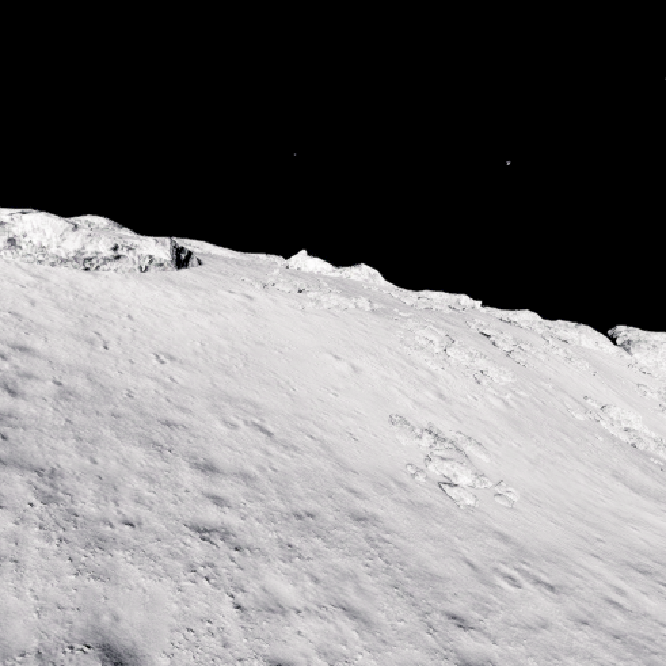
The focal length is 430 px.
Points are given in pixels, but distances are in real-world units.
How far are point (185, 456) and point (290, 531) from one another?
11.2ft

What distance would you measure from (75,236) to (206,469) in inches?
688

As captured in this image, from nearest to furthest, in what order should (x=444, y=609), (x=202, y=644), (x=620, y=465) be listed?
(x=202, y=644)
(x=444, y=609)
(x=620, y=465)

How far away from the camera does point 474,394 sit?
2346cm

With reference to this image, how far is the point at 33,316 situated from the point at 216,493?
11.1 m

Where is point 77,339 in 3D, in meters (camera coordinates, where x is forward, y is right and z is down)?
(15.65, -8.90, 0.28)

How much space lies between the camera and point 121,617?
6.48 meters

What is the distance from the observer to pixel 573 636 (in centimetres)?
942

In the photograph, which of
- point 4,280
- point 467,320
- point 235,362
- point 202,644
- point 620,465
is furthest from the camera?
point 467,320

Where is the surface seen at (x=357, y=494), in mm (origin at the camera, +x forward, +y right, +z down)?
(12258, 717, 4638)

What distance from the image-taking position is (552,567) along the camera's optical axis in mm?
11927

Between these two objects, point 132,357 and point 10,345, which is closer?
point 10,345

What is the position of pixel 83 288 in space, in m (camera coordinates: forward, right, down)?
(21.19, -11.76, -2.07)

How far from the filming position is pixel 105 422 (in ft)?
37.5

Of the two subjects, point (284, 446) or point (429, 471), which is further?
point (429, 471)

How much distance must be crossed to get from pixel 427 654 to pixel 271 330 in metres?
17.1

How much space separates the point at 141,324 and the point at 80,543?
12.7 meters

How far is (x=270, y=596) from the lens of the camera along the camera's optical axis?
791cm

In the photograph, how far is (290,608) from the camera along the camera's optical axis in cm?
778

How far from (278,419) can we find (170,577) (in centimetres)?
761

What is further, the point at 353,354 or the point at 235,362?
the point at 353,354

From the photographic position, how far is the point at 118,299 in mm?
21163

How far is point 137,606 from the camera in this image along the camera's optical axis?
6.74 m
